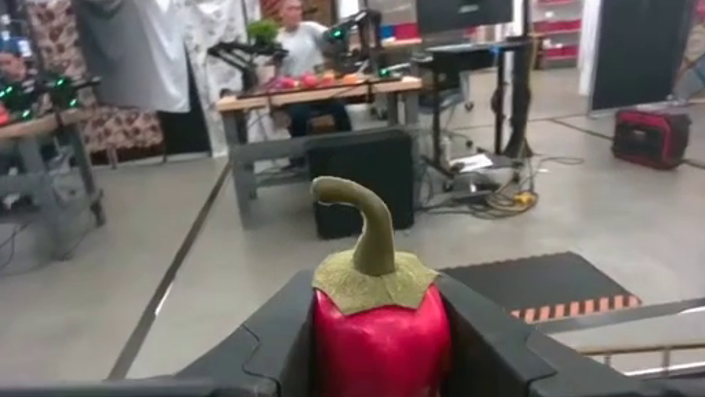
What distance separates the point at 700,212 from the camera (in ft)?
8.047

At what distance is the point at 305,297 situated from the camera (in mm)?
88

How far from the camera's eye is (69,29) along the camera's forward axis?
12.919ft

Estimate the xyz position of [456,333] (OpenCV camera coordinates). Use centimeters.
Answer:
(2.0, 2.6, 8.5)

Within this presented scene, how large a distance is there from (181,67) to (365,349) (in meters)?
4.611

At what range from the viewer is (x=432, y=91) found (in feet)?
10.169

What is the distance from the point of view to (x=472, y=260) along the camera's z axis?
2195 millimetres

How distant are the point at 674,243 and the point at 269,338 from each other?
8.583ft

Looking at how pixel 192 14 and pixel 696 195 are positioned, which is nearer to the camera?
pixel 696 195

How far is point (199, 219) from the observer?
2.987 meters

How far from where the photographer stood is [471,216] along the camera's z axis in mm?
2666

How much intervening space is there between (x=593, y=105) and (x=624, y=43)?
60.3cm

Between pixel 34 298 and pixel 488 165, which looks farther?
pixel 488 165

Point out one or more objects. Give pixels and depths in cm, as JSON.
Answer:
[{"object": "red chili", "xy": [380, 346], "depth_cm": 8.0}]

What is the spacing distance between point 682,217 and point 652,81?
2.550 metres

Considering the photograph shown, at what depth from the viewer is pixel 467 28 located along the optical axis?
9.725ft

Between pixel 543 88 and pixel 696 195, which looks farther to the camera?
pixel 543 88

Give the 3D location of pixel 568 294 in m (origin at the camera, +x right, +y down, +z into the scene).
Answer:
(0.894, 0.399, 1.862)
